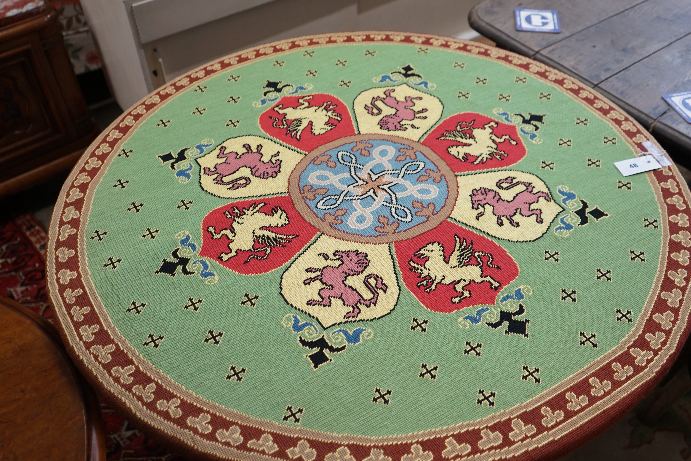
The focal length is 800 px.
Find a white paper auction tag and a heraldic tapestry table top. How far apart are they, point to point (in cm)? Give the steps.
White paper auction tag: pixel (637, 165), depth ~ 124.5 cm
Heraldic tapestry table top: pixel (372, 262), depth ~ 110.6 cm
Difference across the image ~ 43.9 cm
Depth difference = 124.5 - 110.6 = 13.9 cm
Total distance = sqrt(difference across the image**2 + depth difference**2) = sqrt(43.9**2 + 13.9**2) = 46.0 cm
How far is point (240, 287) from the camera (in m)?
1.076
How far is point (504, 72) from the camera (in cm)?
142.4
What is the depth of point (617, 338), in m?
1.030
